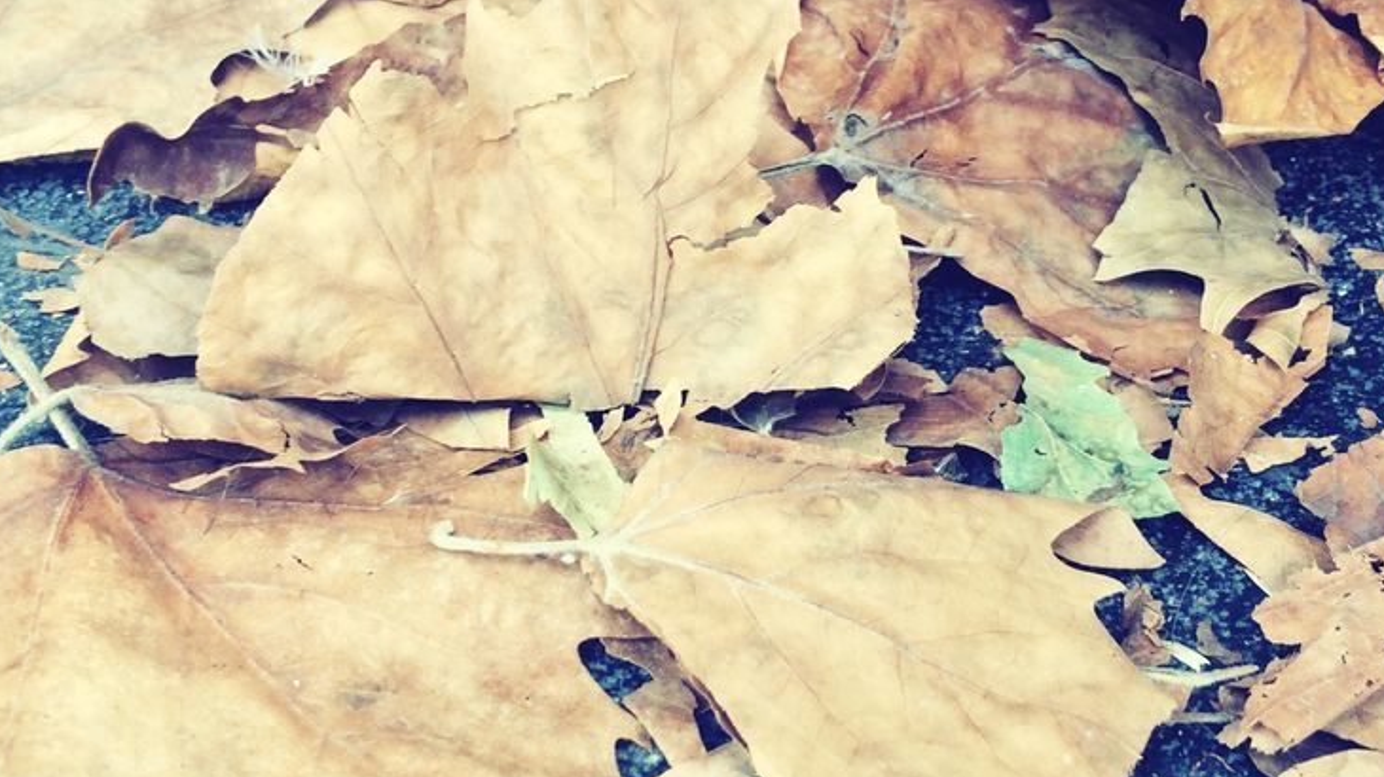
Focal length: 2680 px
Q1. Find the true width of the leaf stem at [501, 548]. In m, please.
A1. 0.003

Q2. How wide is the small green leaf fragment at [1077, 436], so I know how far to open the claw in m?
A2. 0.032

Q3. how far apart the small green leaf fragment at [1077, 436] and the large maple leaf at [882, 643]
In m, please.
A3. 0.097

